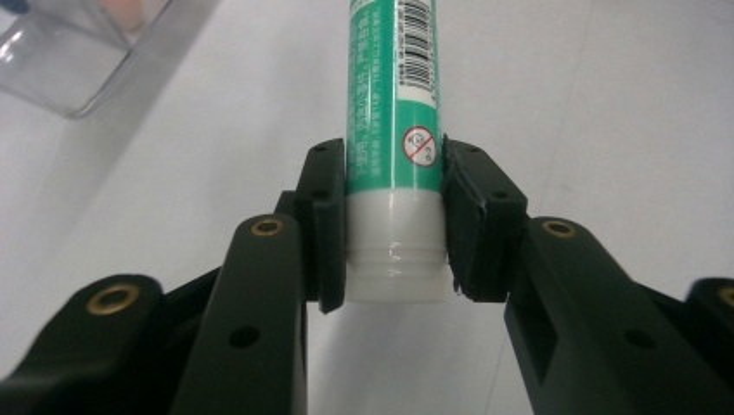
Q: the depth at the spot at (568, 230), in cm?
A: 7.6 centimetres
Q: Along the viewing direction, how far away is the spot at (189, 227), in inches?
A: 6.3 inches
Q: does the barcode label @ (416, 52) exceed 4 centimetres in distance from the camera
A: yep
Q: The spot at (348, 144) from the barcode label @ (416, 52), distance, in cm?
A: 2.8 centimetres
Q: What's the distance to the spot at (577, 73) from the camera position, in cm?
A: 20.0 centimetres
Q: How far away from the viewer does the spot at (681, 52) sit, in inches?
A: 8.3 inches
